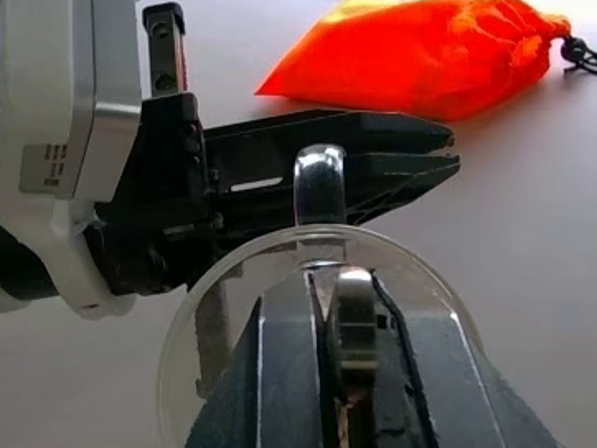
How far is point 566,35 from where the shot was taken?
45.1 centimetres

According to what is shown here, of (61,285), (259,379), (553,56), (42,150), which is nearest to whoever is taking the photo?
(259,379)

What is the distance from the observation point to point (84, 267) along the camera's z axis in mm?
182

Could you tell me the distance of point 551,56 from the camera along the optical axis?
48.0 centimetres

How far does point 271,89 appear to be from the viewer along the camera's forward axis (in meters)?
0.474

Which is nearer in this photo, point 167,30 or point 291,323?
point 291,323

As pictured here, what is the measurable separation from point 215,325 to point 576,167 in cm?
32.1

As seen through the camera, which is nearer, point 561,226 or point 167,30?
point 167,30

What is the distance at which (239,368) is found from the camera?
73 millimetres

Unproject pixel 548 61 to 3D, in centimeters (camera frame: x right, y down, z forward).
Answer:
(17.2, -11.1, 45.7)

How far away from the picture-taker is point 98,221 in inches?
7.12

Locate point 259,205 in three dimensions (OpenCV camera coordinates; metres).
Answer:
(-0.011, -0.005, 0.186)

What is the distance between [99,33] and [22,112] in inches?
1.01

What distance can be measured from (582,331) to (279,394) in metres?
0.282

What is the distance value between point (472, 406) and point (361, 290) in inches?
0.69

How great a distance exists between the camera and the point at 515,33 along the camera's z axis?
0.431 m

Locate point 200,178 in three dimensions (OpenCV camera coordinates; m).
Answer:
(-0.027, -0.012, 0.179)

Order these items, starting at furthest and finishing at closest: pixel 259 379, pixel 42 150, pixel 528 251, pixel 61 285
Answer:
pixel 528 251 → pixel 61 285 → pixel 42 150 → pixel 259 379

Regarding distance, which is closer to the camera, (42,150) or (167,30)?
(42,150)

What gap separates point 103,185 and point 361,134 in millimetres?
78

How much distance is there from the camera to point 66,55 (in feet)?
0.445

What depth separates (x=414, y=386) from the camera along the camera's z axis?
0.228 ft
